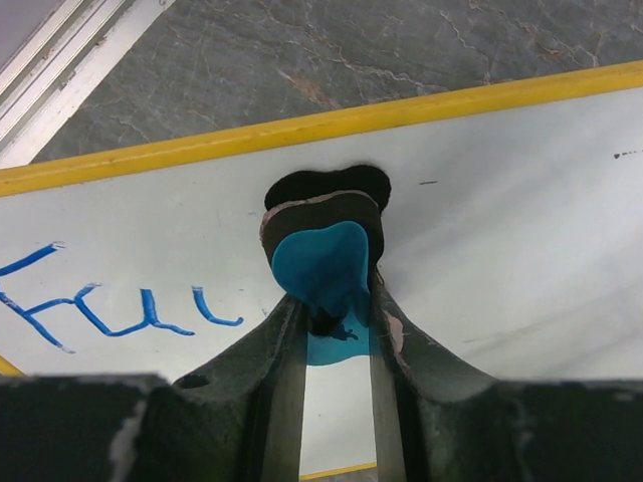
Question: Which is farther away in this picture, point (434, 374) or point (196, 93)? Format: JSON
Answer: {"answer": "point (196, 93)"}

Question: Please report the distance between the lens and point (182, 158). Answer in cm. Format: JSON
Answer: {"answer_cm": 12.1}

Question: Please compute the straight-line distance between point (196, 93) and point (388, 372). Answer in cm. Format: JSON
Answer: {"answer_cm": 27.5}

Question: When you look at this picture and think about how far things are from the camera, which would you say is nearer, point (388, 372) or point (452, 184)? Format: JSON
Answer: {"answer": "point (388, 372)"}

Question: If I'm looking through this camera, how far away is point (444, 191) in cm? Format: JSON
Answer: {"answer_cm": 13.3}

